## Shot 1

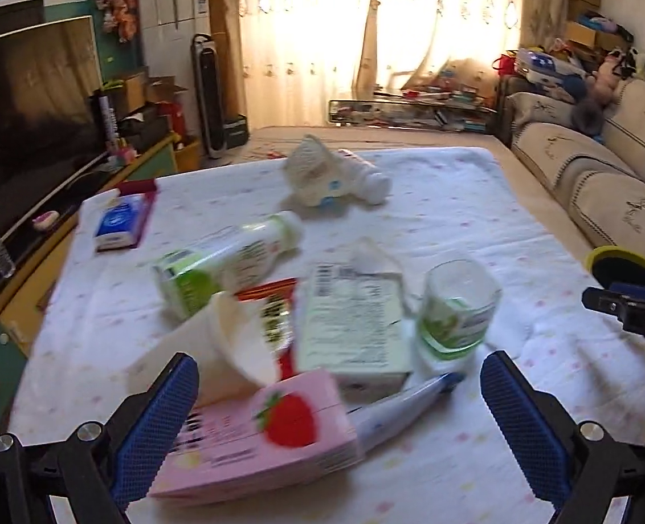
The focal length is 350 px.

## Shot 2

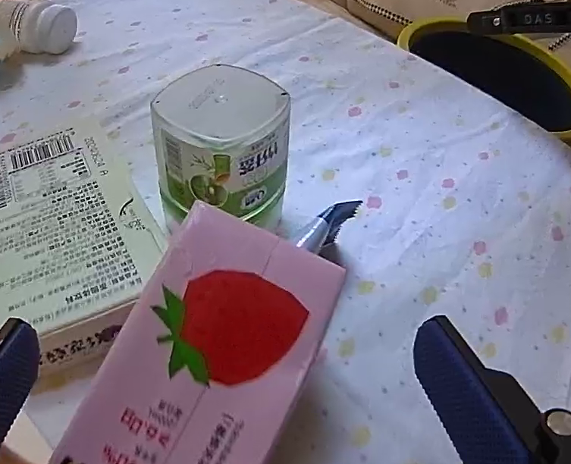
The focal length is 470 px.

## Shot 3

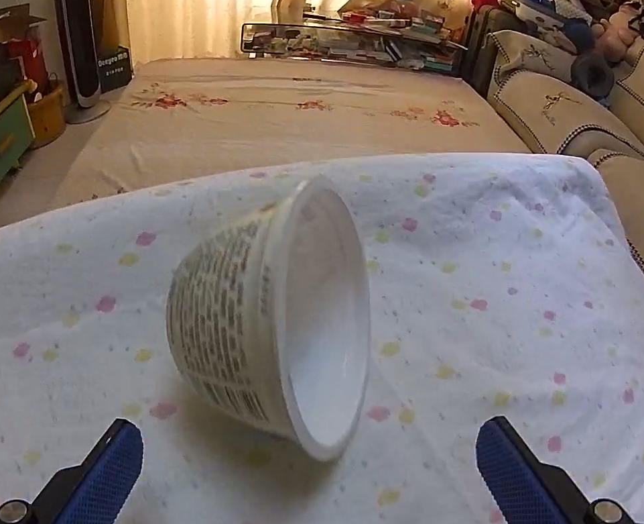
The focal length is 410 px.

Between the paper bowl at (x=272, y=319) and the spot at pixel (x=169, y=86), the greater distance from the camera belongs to the spot at pixel (x=169, y=86).
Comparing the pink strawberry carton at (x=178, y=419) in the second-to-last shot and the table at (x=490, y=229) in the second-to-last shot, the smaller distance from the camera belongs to the pink strawberry carton.
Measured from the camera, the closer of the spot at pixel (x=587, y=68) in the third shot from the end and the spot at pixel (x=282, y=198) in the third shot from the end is the spot at pixel (x=282, y=198) in the third shot from the end.
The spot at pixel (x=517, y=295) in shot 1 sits 0.30 m from the camera.
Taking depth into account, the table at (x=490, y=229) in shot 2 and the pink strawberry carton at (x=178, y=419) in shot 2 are 0.19 m apart.
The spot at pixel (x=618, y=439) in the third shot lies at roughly 0.16 m from the camera.
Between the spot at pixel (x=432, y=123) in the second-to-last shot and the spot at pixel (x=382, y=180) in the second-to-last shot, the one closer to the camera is the spot at pixel (x=382, y=180) in the second-to-last shot.
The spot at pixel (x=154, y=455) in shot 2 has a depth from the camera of 0.10 m.
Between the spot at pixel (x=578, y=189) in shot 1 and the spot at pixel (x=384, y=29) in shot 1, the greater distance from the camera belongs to the spot at pixel (x=384, y=29) in shot 1.
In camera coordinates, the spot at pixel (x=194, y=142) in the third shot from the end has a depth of 2.21 m.
